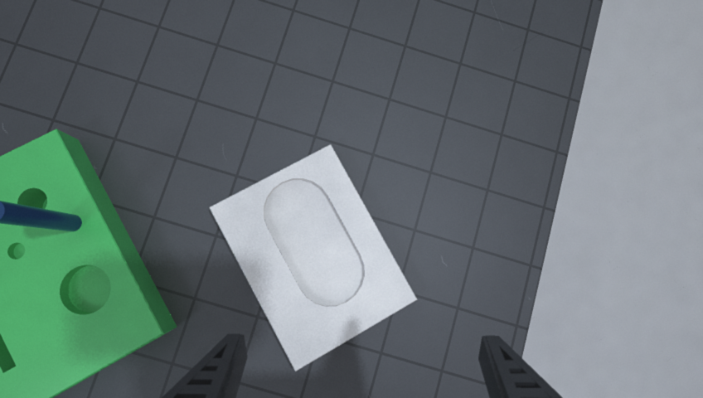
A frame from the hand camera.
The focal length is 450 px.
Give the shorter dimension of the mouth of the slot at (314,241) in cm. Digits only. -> 3.5
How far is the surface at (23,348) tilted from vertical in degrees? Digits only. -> 90
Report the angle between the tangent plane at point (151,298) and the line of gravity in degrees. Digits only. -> 0
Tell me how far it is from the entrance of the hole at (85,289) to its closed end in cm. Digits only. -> 0.7
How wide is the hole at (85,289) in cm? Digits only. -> 2.3
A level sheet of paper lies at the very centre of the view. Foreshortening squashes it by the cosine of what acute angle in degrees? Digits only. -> 9
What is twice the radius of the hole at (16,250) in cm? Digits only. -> 0.8
